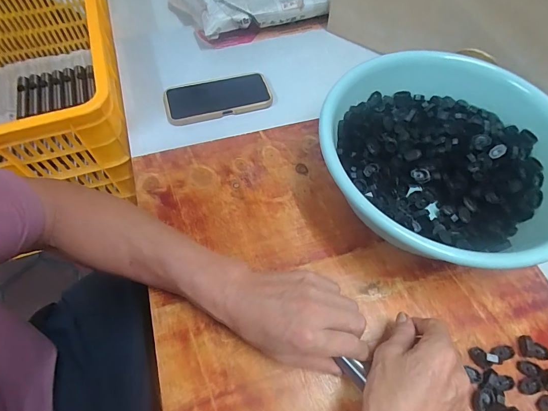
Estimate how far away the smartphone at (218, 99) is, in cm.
54.6
